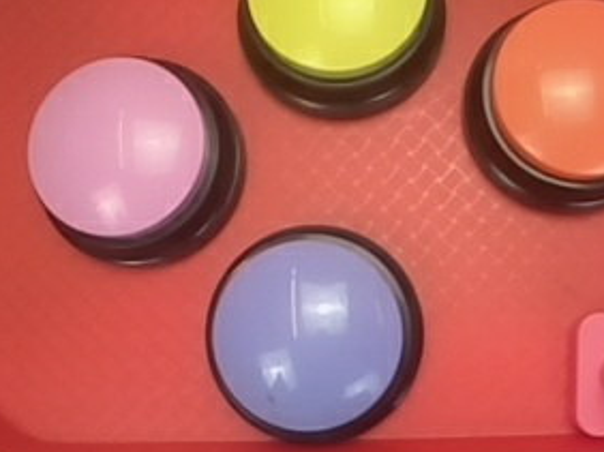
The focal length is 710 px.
Input: Give me the range from the camera to the surface at [348, 101].
Output: about 29.7 centimeters
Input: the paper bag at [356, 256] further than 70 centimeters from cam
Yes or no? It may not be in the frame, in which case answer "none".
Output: none
Input: Point to a pink button. It may not be in the frame, in which case answer "none".
Output: [121, 153]
